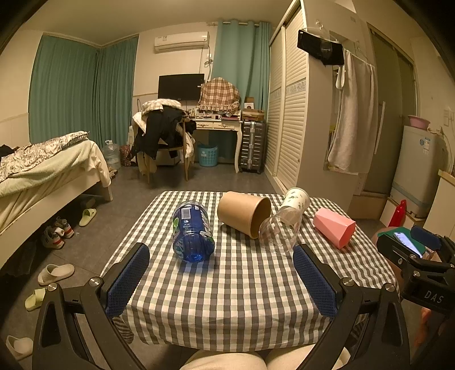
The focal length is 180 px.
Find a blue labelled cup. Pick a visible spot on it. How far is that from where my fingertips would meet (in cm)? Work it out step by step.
Where the fingertips would meet: at (221, 240), depth ≈ 13.1 cm
Blue labelled cup: at (194, 230), depth ≈ 27.0 cm
Forward = object depth - fingertip depth = 27.0 - 13.1 = 13.9 cm
Right of the fingertips ≈ -4.3 cm
Down from the fingertips ≈ 2.1 cm
Total distance = sqrt(forward^2 + right^2 + down^2) = sqrt(13.9^2 + (-4.3)^2 + 2.1^2) = 14.7 cm
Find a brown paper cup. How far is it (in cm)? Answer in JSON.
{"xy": [244, 213], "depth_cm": 32.2}
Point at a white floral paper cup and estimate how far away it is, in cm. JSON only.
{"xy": [297, 199], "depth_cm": 39.4}
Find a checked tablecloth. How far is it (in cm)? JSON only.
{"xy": [227, 299], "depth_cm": 21.8}
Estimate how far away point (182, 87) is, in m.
2.31
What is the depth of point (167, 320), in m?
0.19
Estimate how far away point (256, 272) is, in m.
0.27
